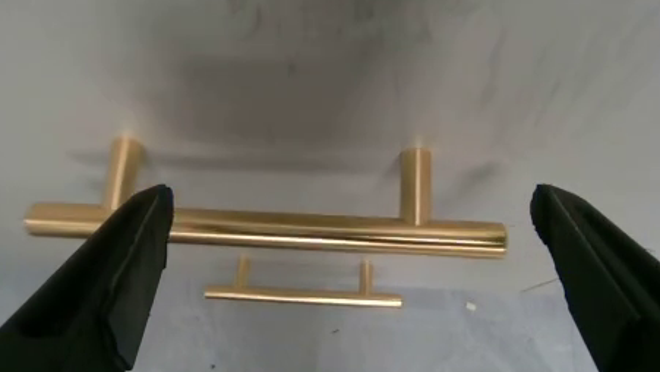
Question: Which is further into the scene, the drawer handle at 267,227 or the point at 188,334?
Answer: The farther one is the point at 188,334.

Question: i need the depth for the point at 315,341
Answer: Estimated at 54.0 centimeters.

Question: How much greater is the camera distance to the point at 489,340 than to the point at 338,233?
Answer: 38.3 centimeters behind.

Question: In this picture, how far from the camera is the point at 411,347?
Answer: Somewhere near 53.8 centimeters.

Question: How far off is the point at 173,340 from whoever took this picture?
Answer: Roughly 54.0 centimeters from the viewpoint.

